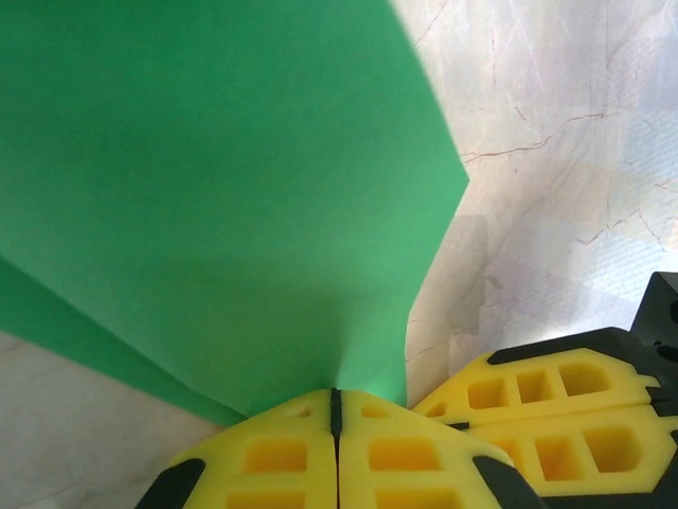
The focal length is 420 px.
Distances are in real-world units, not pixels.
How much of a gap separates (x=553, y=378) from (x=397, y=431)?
0.193 feet

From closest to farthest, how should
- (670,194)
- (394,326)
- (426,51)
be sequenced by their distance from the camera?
(426,51), (394,326), (670,194)

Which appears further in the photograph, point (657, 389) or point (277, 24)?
point (657, 389)

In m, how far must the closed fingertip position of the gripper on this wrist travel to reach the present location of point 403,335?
0.026

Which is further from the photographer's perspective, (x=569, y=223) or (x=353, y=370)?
(x=569, y=223)

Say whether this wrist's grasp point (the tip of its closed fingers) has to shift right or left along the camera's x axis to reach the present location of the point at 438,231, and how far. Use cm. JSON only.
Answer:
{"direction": "right", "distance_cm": 2.5}

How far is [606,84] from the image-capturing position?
13.3 cm

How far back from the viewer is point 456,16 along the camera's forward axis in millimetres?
82

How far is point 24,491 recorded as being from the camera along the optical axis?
5.9 cm

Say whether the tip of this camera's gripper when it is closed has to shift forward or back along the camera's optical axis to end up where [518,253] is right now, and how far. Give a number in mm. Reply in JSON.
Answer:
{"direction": "forward", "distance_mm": 39}

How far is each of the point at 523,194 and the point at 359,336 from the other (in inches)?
2.67

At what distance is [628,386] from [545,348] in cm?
2.3

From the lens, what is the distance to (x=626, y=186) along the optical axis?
175 mm

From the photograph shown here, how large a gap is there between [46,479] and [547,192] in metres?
0.141

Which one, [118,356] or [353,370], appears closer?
[118,356]

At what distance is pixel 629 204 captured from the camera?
0.185m

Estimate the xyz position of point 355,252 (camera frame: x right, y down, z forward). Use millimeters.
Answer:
(5, -1, 85)

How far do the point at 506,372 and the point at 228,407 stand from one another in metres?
0.078

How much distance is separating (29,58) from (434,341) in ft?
0.345

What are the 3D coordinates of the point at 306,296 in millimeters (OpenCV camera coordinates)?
(-5, 8, 81)

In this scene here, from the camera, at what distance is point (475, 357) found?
0.446 ft

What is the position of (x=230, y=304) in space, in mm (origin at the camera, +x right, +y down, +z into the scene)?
(-17, 8, 70)

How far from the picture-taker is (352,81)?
71 millimetres

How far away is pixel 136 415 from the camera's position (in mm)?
66

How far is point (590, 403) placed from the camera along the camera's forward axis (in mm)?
97

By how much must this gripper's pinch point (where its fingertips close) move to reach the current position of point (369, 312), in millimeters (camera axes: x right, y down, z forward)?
(7, -22, 1)

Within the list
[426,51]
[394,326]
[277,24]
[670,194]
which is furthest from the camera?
[670,194]
